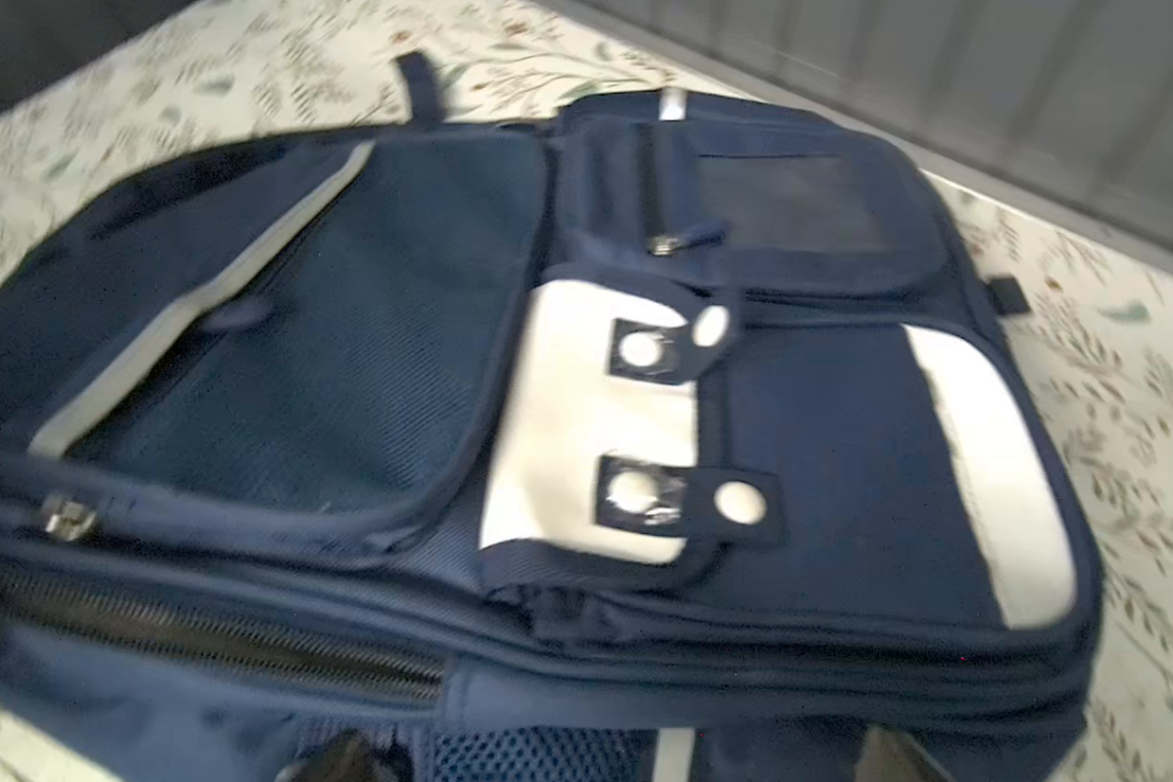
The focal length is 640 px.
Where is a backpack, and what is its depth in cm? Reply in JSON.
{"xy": [519, 447], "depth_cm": 20.5}
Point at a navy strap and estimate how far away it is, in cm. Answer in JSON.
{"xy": [412, 64], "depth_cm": 48.7}
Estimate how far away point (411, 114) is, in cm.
45.6
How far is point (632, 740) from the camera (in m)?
0.186
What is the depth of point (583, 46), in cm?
50.3
